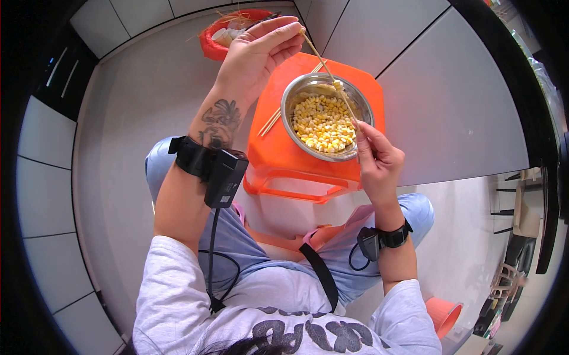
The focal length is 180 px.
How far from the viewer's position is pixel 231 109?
0.19 m

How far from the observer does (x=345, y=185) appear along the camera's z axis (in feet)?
1.36

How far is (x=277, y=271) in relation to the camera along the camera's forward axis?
36.1 centimetres

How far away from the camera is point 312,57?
368 mm

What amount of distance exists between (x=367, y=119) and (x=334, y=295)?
379mm

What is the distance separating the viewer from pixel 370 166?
0.765ft

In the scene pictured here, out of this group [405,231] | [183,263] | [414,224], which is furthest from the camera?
[414,224]

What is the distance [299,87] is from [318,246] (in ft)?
1.68

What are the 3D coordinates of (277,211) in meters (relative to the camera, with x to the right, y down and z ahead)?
(-0.077, 0.143, 0.785)

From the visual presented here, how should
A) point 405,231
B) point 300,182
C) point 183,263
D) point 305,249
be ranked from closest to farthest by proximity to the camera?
point 183,263
point 405,231
point 305,249
point 300,182

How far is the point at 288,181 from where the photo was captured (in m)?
0.80

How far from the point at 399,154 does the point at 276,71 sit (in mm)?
301

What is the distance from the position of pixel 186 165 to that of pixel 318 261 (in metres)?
0.38

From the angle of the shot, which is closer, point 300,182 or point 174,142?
point 174,142

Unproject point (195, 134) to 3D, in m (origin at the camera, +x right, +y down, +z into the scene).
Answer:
(-0.111, -0.049, 0.178)

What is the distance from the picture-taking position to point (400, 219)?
0.26 metres

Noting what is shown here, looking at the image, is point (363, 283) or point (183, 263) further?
point (363, 283)

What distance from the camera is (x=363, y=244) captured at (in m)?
0.28

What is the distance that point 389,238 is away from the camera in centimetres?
27.4

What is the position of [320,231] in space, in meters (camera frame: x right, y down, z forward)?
(0.096, 0.199, 0.663)

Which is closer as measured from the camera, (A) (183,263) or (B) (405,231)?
(A) (183,263)

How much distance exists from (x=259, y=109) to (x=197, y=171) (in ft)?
0.66

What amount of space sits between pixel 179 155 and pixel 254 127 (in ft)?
0.58
